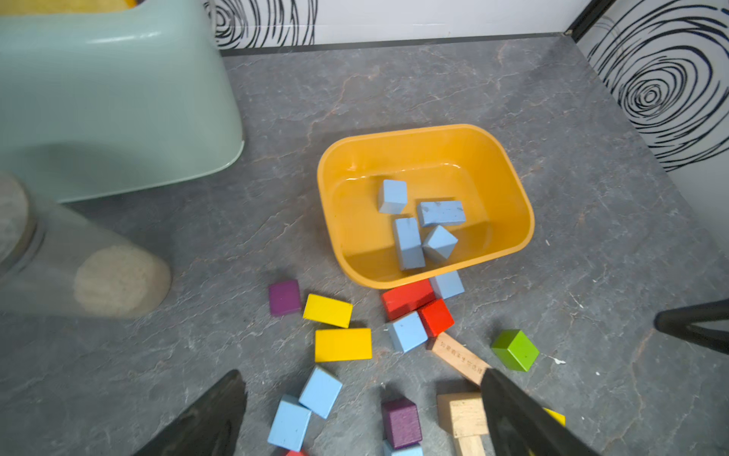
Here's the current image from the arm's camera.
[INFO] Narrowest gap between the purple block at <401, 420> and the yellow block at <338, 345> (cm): 4.3
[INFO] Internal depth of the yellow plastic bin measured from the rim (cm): 6.2
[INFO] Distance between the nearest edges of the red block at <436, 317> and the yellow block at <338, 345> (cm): 5.6
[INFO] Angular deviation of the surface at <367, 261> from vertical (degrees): 89
